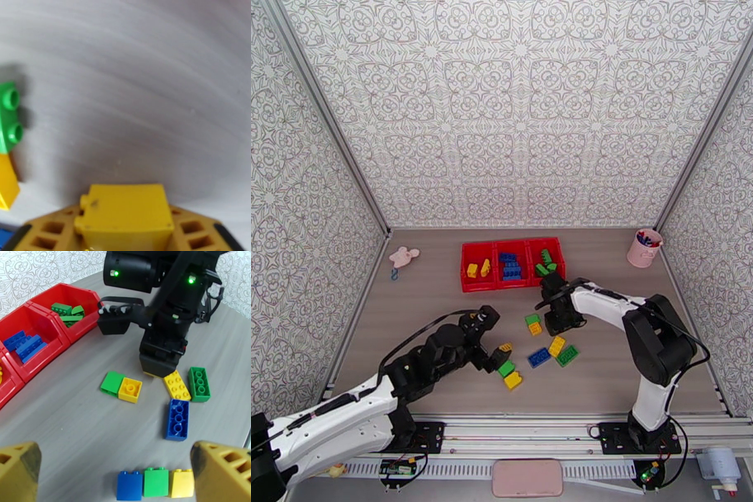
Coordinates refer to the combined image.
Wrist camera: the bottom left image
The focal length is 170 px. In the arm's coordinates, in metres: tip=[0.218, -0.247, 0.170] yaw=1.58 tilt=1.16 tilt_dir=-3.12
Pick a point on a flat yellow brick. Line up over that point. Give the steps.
Flat yellow brick: at (177, 385)
Going straight down, the gripper lands at: (116, 476)
Offset right in the picture ≈ 0.110 m
Offset up in the picture ≈ 0.146 m
Picture right, in the arm's axes = (cos(yaw), sin(yaw)) = (cos(1.58), sin(1.58)) = (-0.009, 1.000)
Picture up, in the arm's axes = (-sin(yaw), cos(yaw)) = (-1.000, -0.009)
Move = offset right × picture right + offset up × picture up = 0.110 × (-0.009, 1.000) + 0.146 × (-1.000, -0.009) = (-0.147, 0.109) m
New position = tip + move = (0.218, -0.247) + (-0.147, 0.109) = (0.071, -0.138) m
Distance to move = √((-0.147)² + 0.109²) = 0.183 m
Lined up already (within 0.02 m)? 0.183 ≥ 0.02, so no
